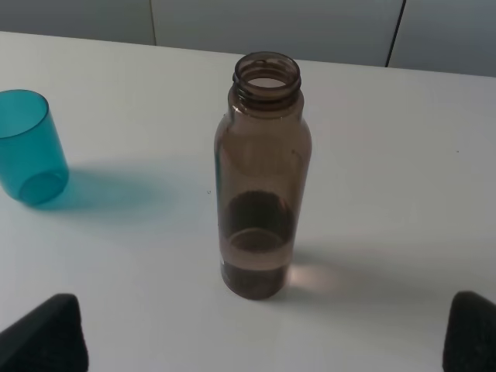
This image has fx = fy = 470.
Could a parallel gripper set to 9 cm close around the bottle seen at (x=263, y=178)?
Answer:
yes
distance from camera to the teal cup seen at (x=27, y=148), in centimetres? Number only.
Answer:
42.0
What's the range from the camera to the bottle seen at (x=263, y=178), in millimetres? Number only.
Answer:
296
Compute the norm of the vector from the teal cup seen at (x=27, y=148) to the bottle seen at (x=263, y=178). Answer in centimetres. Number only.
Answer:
24.0
